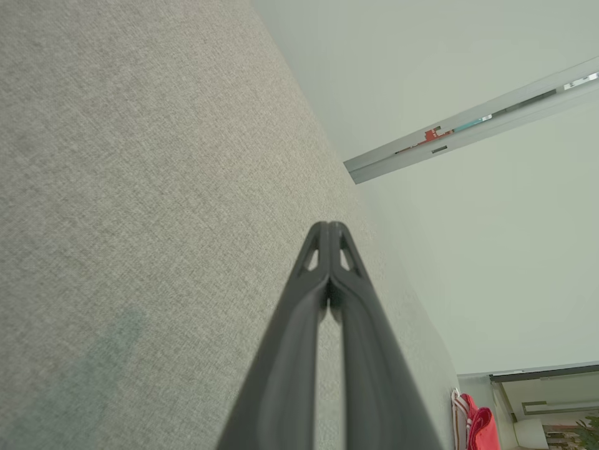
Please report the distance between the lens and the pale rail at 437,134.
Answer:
67.7 centimeters from the camera.
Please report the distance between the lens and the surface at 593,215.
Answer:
69.3 centimeters from the camera.
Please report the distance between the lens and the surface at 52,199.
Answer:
13.4 centimeters from the camera.
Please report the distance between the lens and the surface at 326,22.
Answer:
60.0 centimeters from the camera.
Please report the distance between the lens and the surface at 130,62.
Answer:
18.1 centimeters from the camera.
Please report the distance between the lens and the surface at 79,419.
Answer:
12.5 centimeters from the camera.
